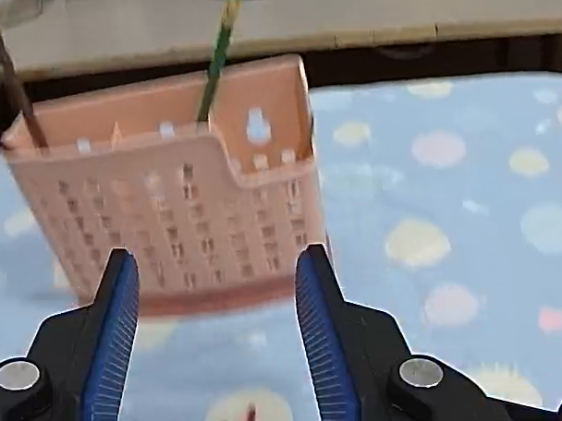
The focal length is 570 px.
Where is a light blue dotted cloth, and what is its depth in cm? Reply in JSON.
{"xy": [492, 211], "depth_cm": 39.5}
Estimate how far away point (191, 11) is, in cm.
77.4
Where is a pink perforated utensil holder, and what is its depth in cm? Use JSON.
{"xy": [214, 207], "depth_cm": 33.5}
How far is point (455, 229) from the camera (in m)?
0.391
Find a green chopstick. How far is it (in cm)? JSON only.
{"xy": [204, 107], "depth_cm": 36.2}
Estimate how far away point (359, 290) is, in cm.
36.7
